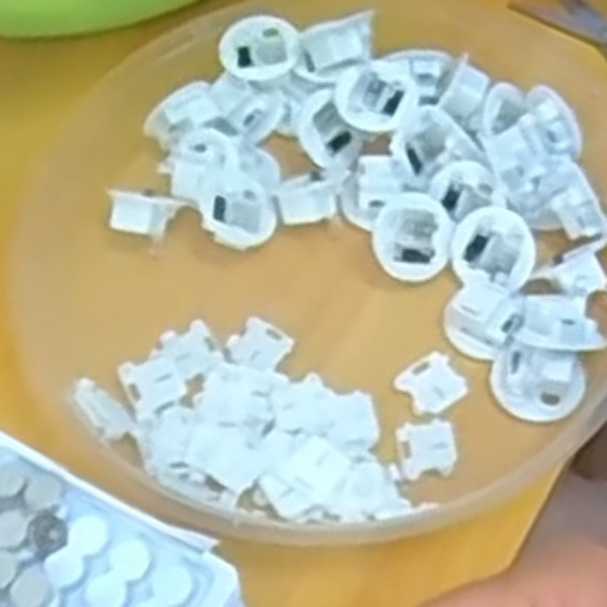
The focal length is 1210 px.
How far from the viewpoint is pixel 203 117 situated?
0.485 m

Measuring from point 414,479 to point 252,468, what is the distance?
0.056 metres

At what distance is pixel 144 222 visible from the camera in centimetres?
46.9

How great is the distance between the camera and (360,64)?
477 millimetres

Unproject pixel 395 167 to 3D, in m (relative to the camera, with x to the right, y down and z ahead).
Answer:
(0.036, -0.053, 0.469)

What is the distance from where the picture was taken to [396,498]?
41.4 cm

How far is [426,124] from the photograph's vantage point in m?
0.473

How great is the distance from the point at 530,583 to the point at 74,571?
0.450 ft

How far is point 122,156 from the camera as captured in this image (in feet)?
1.629

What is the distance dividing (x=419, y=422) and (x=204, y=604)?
0.116 m

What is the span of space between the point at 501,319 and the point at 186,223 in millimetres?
131

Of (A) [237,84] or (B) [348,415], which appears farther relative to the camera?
(A) [237,84]

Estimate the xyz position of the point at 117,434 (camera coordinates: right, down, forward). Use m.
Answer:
(-0.065, 0.045, 0.426)

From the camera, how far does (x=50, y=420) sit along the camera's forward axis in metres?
0.415

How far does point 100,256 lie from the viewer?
47.9 centimetres

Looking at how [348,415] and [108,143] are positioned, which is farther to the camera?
[108,143]

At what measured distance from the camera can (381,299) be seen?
18.18 inches

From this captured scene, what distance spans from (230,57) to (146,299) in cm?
10.4

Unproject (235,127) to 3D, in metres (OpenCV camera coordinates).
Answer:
(-0.028, -0.072, 0.493)

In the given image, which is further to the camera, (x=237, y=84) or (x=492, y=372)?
(x=237, y=84)
